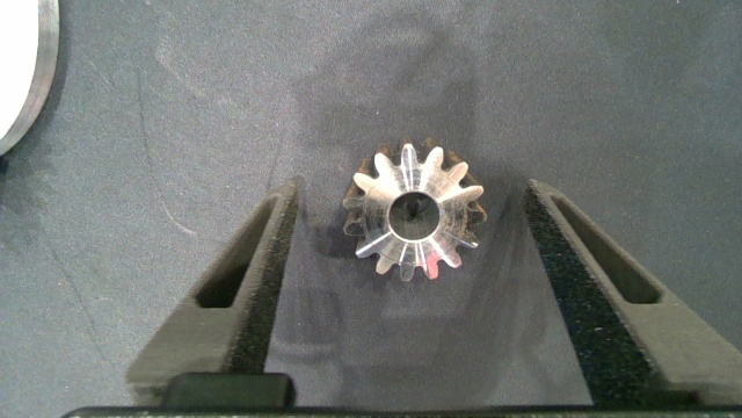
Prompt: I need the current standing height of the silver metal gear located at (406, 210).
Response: 0.025 m

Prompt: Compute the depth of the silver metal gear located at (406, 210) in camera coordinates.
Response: 0.117 m

